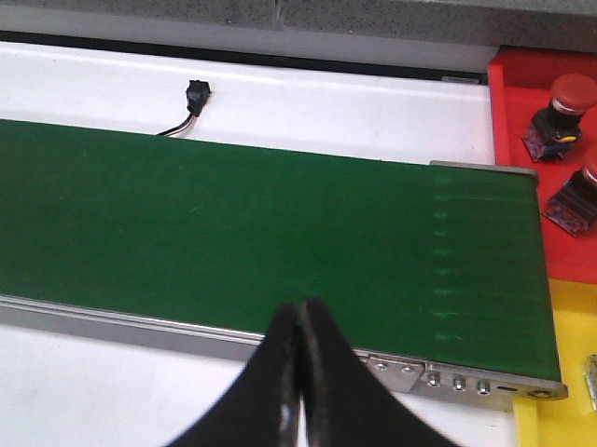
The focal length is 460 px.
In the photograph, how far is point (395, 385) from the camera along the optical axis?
30.7cm

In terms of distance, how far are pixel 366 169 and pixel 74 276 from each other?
0.217m

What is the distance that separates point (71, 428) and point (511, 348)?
29.4 centimetres

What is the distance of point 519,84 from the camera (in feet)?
1.559

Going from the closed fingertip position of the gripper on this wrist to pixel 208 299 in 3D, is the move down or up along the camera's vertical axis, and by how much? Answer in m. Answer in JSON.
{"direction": "down", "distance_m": 0.024}

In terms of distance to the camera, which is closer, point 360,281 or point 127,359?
point 360,281

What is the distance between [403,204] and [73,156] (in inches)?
10.15

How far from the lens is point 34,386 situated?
0.336m

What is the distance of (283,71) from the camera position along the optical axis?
1.676 feet

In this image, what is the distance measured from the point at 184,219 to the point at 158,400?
0.130m

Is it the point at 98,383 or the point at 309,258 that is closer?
the point at 309,258

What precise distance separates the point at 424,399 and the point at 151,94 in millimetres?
398

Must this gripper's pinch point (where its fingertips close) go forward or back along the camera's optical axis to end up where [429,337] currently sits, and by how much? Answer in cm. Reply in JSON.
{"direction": "forward", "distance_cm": 16.1}

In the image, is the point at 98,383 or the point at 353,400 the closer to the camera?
the point at 353,400

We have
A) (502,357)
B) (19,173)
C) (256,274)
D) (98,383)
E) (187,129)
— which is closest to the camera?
(502,357)

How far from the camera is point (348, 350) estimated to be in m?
0.087

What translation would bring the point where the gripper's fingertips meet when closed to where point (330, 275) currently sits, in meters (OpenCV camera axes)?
(0.020, 0.009, 0.185)

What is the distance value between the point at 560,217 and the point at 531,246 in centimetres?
9.6

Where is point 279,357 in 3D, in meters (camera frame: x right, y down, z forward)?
(-0.003, 0.027, 0.085)

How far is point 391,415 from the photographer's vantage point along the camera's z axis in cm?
6.6

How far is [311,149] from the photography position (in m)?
0.450

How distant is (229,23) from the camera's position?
0.474 meters

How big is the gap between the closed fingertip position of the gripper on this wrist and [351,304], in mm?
179

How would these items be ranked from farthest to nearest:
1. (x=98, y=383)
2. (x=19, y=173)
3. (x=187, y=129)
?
(x=187, y=129) → (x=19, y=173) → (x=98, y=383)

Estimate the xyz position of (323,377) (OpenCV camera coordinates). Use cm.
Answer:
(0.5, 2.8, 7.8)

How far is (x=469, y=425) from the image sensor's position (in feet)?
1.024

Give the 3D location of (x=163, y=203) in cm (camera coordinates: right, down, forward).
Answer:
(-9.7, -0.7, 33.7)
